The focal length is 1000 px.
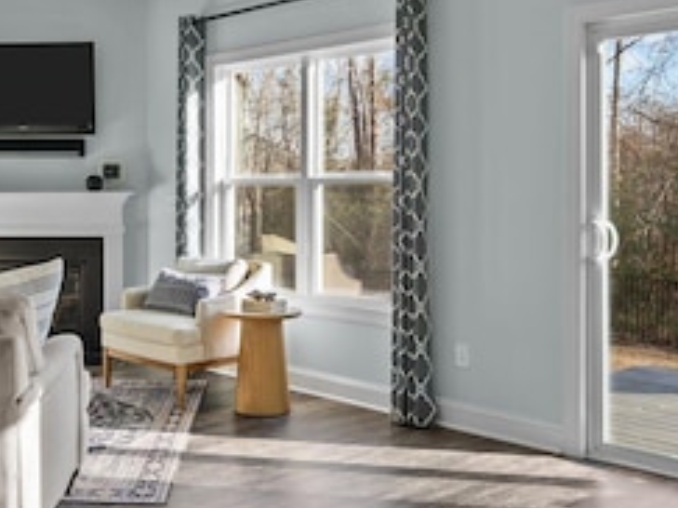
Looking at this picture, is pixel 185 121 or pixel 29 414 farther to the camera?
pixel 185 121

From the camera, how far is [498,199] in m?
5.16

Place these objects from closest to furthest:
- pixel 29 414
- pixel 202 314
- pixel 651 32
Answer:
pixel 29 414 → pixel 651 32 → pixel 202 314

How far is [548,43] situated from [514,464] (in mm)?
1966

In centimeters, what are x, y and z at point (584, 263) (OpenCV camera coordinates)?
(111, 3, 485)

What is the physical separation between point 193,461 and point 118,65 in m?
3.71

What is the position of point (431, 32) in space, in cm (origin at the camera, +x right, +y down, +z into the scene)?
(48, -119, 540)

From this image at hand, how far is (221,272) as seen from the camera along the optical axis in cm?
623

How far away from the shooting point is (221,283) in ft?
20.1

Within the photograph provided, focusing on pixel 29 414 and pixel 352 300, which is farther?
pixel 352 300

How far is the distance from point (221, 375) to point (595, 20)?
10.7 ft

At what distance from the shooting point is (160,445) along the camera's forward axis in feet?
15.6

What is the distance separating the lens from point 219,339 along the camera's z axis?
5823 mm

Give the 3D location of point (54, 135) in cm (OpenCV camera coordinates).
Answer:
(-209, -87, 710)

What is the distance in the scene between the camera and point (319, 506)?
157 inches

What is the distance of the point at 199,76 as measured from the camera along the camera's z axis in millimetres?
6697

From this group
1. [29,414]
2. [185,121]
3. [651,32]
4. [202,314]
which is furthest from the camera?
[185,121]

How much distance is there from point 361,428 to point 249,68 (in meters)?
2.60

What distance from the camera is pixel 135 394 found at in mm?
5806

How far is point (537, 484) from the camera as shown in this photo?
14.5 ft

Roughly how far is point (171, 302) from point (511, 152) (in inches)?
89.2

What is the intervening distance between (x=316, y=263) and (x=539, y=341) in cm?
173

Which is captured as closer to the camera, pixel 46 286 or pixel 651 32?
pixel 46 286
